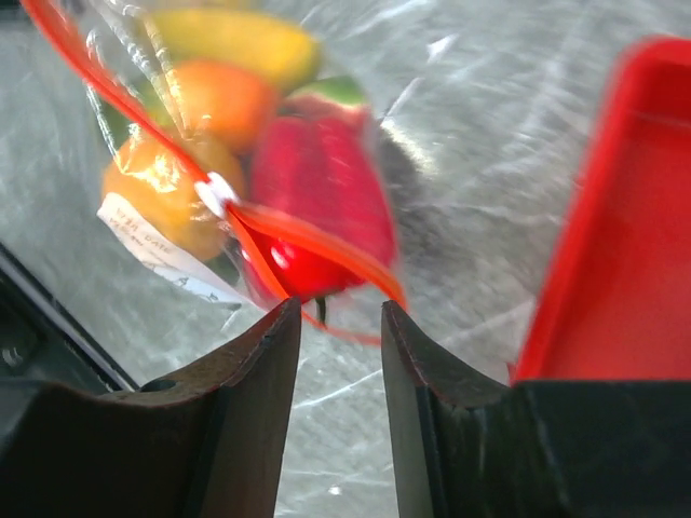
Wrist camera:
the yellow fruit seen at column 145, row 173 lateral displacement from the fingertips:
82 millimeters left
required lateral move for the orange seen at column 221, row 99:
left
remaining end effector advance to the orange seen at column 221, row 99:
106 millimeters
